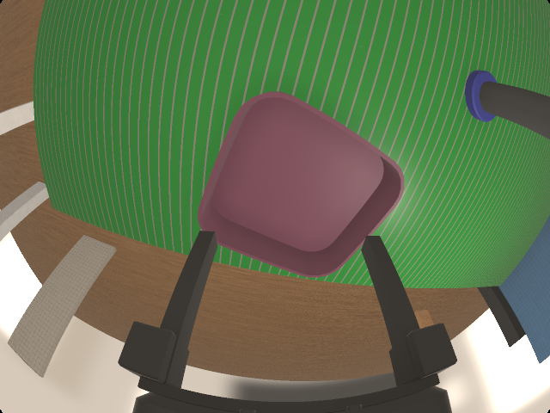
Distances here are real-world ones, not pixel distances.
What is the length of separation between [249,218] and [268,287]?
4.403ft

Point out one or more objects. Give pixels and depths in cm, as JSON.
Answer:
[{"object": "bin", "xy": [296, 187], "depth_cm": 31.1}]

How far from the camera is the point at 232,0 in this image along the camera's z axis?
175 mm

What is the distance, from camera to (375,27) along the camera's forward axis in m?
0.186

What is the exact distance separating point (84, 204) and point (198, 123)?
351mm

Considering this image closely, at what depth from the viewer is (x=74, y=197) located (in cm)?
33.5

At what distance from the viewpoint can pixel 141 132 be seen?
0.270 m

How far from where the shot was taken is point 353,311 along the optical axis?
1745 mm

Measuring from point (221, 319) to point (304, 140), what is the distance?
2085mm

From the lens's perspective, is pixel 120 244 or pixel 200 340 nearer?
pixel 120 244

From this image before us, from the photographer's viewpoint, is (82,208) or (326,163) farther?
(82,208)

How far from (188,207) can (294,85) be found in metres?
0.251

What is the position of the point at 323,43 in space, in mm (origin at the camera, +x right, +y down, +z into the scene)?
(61, -203, 206)

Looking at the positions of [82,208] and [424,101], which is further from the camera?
[82,208]

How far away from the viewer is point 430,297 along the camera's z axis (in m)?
1.699

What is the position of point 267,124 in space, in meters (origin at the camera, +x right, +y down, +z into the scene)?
(-0.010, -0.107, 0.264)

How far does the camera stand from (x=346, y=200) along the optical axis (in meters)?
0.319

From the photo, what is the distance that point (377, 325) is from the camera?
1.944 meters
